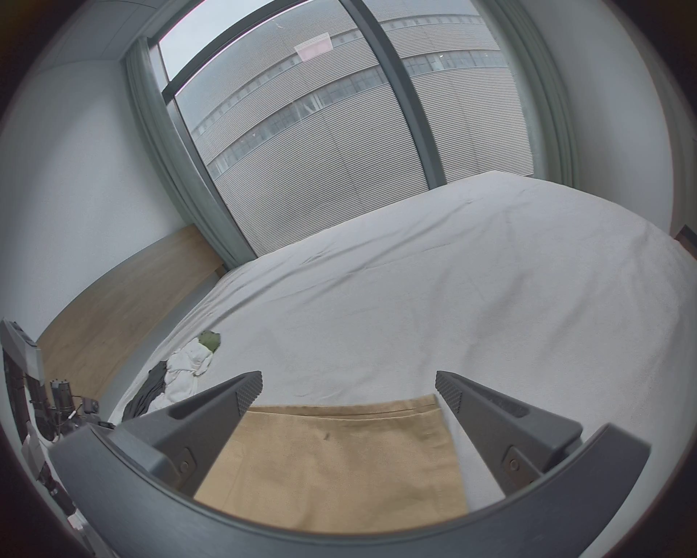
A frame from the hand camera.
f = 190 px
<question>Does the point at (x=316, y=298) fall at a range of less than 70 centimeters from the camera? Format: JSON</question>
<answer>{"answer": true}</answer>
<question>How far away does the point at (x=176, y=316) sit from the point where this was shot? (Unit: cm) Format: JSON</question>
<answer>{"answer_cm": 87.5}</answer>
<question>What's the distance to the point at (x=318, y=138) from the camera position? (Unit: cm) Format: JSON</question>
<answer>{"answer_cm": 95.8}</answer>
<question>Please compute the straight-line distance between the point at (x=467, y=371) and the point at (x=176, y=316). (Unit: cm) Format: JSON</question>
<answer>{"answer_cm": 135.9}</answer>
